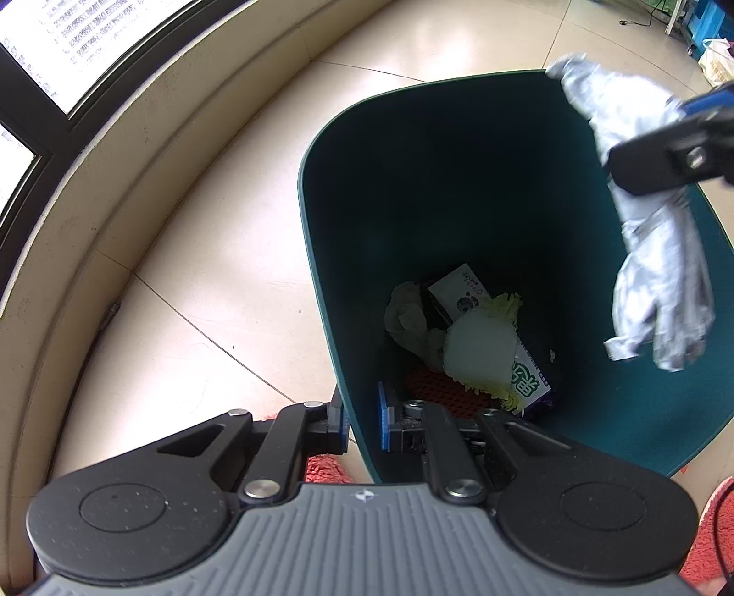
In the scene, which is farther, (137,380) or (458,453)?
(137,380)

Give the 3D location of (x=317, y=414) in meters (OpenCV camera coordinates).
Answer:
(-0.014, 0.032, 0.103)

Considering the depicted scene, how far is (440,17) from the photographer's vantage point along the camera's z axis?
68.1 cm

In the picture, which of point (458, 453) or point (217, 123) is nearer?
point (458, 453)

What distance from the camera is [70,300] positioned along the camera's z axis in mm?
405

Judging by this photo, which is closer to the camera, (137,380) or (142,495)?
(142,495)

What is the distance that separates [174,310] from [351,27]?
81.4 cm

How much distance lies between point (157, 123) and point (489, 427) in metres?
0.603

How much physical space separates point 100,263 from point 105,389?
20.0cm

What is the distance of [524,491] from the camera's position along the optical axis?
61 millimetres

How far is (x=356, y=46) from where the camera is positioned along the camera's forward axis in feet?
2.151

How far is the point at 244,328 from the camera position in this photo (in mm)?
433

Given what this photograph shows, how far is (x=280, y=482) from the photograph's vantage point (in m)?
0.067

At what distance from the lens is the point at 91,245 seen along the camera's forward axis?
414mm

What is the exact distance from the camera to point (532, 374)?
1.044ft

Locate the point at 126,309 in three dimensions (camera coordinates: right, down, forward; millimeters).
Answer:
(-385, 0, 475)

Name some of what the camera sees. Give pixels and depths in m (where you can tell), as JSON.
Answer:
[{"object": "small white carton", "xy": [459, 294], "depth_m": 0.336}, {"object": "glove", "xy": [656, 257]}, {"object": "red mat", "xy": [707, 541]}, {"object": "dark green trash bin", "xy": [459, 193]}]

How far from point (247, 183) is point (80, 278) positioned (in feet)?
1.047
